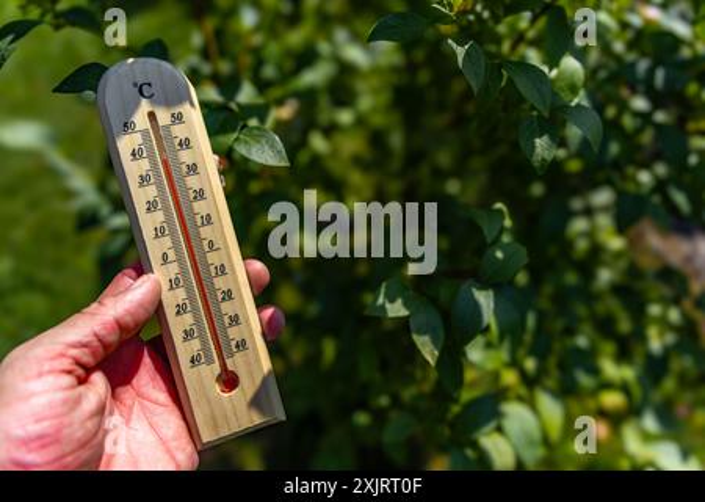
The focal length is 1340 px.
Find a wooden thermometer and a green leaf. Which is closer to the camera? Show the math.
Wooden thermometer: at (188, 250), depth ~ 70.9 cm
Green leaf: at (522, 432), depth ~ 84.0 cm
Depths: 70.9 < 84.0
Closer to the camera: wooden thermometer
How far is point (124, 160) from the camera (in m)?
0.697
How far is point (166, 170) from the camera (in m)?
0.704
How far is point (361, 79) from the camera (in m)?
1.113
